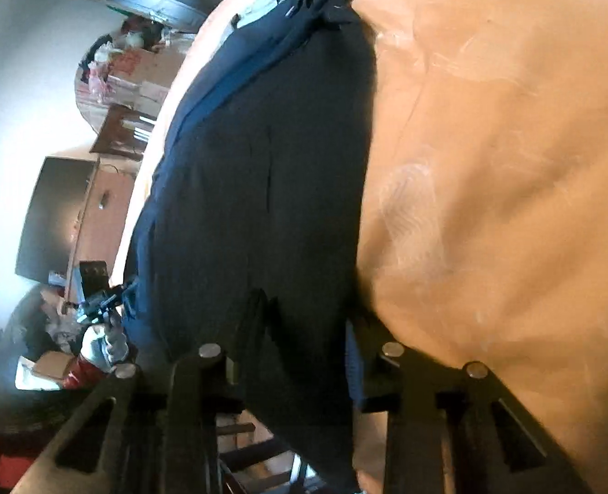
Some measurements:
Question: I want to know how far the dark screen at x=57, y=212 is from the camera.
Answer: 4.2ft.

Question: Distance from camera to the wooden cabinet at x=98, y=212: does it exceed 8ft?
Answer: Nope.

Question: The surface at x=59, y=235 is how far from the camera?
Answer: 4.1ft.

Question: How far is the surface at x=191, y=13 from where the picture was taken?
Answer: 6.0ft.

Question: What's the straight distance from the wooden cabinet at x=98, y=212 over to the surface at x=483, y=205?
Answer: 5.9ft.

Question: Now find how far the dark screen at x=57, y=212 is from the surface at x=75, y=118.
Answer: 2.7ft.

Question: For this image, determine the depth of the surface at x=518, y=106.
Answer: 0.2ft.

